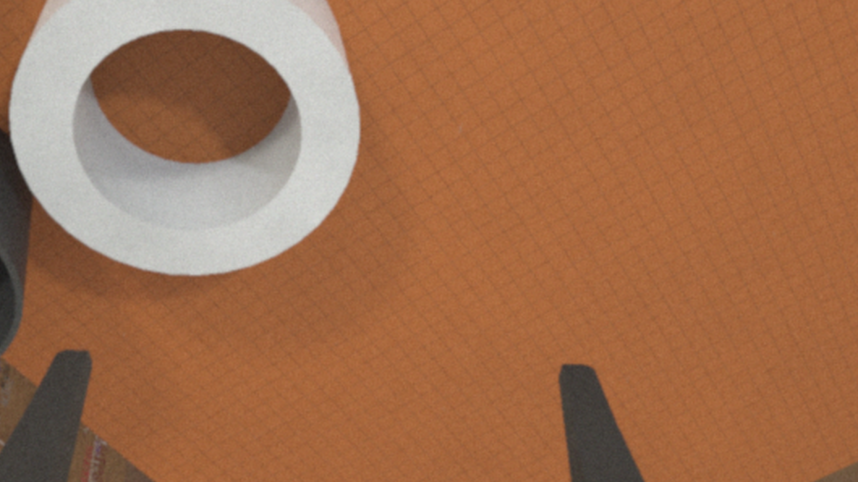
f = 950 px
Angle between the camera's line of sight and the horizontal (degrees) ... 54
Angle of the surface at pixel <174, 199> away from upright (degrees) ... 0
